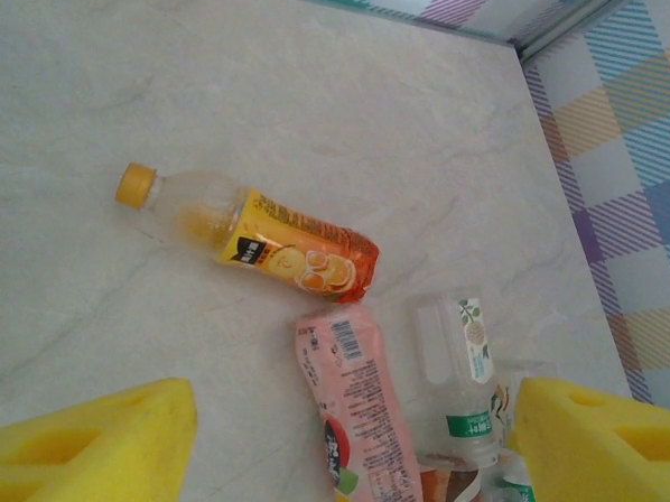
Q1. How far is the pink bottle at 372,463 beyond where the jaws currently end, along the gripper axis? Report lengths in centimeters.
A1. 14.2 centimeters

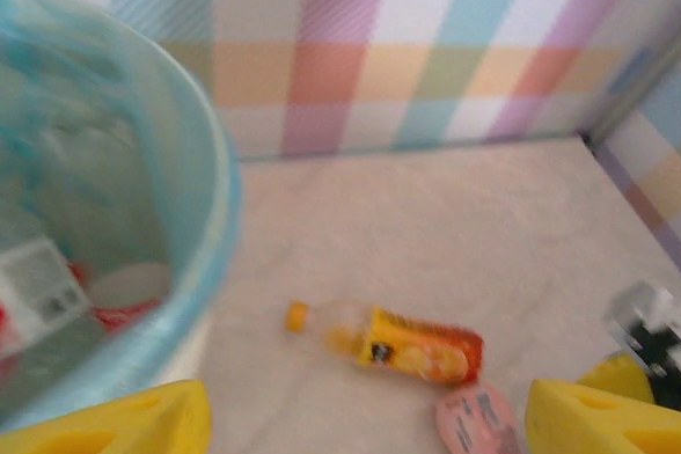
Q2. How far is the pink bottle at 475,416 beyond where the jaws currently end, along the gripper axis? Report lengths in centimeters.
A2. 23.2 centimeters

